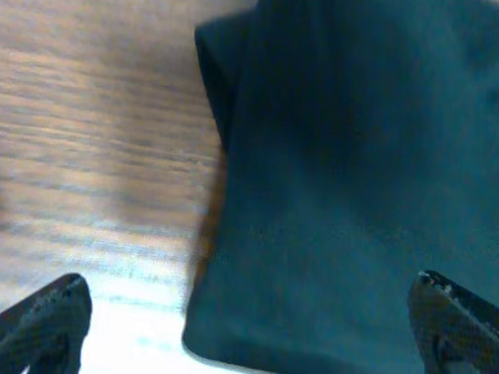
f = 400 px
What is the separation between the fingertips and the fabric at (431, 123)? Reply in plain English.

approx 14.4 cm

